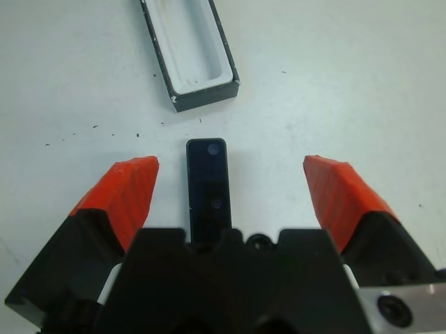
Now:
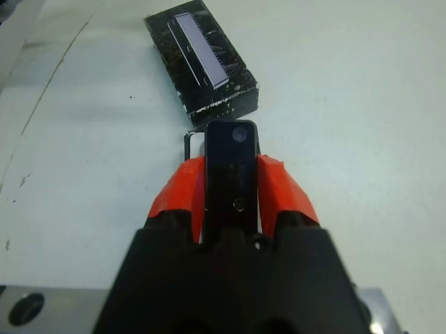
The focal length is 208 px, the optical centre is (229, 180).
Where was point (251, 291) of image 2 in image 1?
on the gripper
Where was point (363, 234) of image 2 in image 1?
[296, 43]
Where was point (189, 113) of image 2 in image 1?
moved
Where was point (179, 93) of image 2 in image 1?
moved
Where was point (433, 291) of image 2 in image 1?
[346, 74]
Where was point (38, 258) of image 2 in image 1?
[21, 114]
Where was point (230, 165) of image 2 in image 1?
moved
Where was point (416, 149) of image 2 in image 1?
out of view
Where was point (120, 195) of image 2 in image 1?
[81, 44]
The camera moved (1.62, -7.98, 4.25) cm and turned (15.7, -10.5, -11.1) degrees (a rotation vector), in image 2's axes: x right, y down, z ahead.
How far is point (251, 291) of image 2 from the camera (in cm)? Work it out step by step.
In image 1: it moves with the camera, so can't triangulate
Depth ~ 4.5 cm
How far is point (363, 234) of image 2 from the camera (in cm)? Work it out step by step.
In image 1: (296, 43)
Lens distortion: small
Corrected for the turn = (296, 43) rotated by (-15.7, 10.5, 11.1) degrees = (349, 123)
Disparity in y = 123 - 234 = -111 px
Pixels from centre = 123 - 180 = -57 px
Depth = (focal length * move down - pixels from centre * move ahead) / disparity = (208 * (-7.98) - (-57) * 4.25) / (-111) = (-1659.84 - (-242.25)) / (-111) = -1417.59 / (-111) = 12.8 cm
